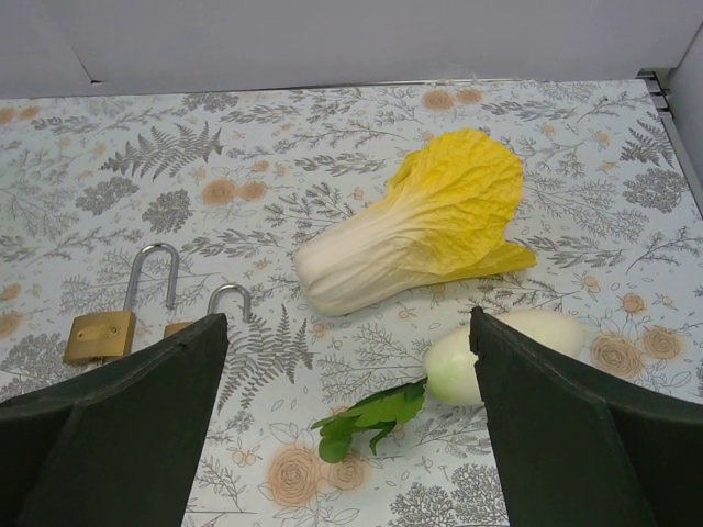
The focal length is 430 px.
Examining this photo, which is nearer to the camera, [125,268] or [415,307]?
[415,307]

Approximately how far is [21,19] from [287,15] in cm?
34.7

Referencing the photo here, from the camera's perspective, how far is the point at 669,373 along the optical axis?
34.5cm

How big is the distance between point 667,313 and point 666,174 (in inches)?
6.64

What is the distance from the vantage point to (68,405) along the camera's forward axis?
0.070m

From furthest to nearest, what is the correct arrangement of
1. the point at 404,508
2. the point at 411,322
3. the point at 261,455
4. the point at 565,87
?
the point at 565,87, the point at 411,322, the point at 261,455, the point at 404,508

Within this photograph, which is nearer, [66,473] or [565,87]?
[66,473]

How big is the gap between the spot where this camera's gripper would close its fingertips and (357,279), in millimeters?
200

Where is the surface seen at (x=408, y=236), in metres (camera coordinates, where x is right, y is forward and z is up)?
(0.045, 0.344, 0.025)

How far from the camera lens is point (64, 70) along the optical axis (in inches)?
23.89

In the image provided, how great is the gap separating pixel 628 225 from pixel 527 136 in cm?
15.0

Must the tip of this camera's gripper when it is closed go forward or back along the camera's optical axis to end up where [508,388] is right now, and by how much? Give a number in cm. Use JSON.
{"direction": "back", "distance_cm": 3.5}

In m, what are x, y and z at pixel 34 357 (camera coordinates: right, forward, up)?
(-0.301, 0.405, -0.085)

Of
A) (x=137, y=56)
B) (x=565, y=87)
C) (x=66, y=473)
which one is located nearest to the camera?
(x=66, y=473)

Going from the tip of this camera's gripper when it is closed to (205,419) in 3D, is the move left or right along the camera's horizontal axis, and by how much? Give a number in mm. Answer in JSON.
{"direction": "left", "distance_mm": 42}

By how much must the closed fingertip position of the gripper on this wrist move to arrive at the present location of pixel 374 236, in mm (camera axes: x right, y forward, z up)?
(19, 197, 44)

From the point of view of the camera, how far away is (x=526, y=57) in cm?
53.9

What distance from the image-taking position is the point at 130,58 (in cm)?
58.3

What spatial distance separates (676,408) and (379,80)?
58.2 cm

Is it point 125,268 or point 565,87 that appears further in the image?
point 565,87

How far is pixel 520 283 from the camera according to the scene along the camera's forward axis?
15.70 inches

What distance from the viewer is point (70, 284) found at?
444 millimetres

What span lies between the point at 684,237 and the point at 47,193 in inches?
27.53

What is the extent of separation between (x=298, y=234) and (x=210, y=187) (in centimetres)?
13.2

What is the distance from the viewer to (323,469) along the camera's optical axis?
33.2 centimetres

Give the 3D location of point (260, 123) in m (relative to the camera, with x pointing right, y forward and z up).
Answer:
(-0.116, 0.548, 0.184)

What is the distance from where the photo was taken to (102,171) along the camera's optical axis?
52.9cm
